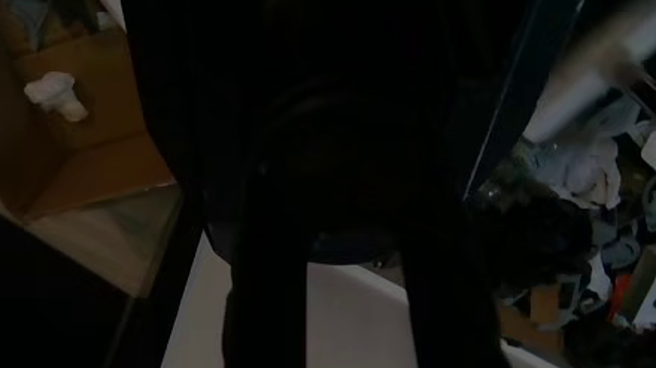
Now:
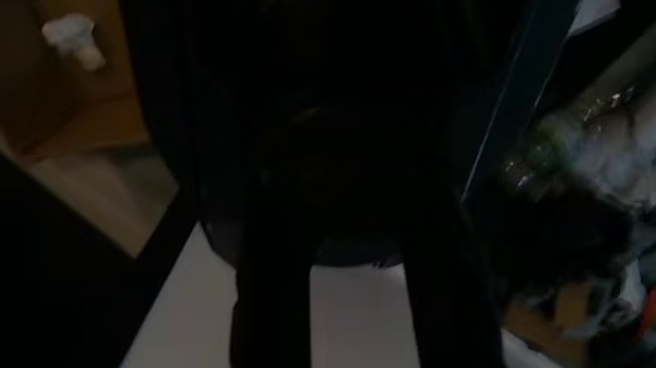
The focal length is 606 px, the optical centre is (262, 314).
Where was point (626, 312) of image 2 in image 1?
[594, 300]
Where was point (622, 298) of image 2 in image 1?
[589, 289]
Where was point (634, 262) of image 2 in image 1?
[597, 256]
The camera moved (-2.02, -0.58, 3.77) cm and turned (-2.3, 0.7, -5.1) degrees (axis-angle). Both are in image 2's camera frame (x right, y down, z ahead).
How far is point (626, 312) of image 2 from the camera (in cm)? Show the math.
Same point in image 1: (594, 300)
Lens distortion: small
Without the rotation = (594, 300) rotated by (2.3, -0.7, 5.1) degrees = (586, 305)
Disparity in x = 586 - 626 = -40 px
Pixels from centre = 586 - 262 = 324 px
Depth = (focal length · move right - pixels from centre · move ahead) / disparity = (606 · (-2.02) - 324 · 3.77) / (-40) = (-1224.12 - 1221.48) / (-40) = -2445.6 / (-40) = 61.1 cm
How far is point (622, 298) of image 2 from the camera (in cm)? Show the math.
Same point in image 1: (589, 289)
Lens distortion: small
Without the rotation = (589, 289) rotated by (2.3, -0.7, 5.1) degrees = (582, 294)
Disparity in x = 582 - 622 = -40 px
Pixels from centre = 582 - 262 = 320 px
Depth = (focal length · move right - pixels from centre · move ahead) / disparity = (606 · (-2.02) - 320 · 3.77) / (-40) = (-1224.12 - 1206.4) / (-40) = -2430.52 / (-40) = 60.8 cm
